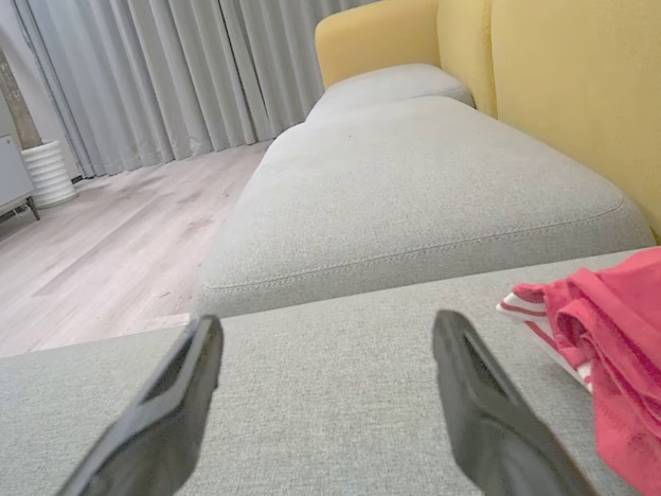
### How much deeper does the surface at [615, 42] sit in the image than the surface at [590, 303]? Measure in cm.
~47 cm

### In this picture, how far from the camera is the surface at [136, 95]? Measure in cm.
~370 cm

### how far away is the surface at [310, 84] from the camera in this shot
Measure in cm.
~360 cm

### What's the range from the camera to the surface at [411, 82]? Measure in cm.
~198 cm

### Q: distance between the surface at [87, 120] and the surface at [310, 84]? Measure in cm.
~163 cm

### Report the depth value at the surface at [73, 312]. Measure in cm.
~154 cm

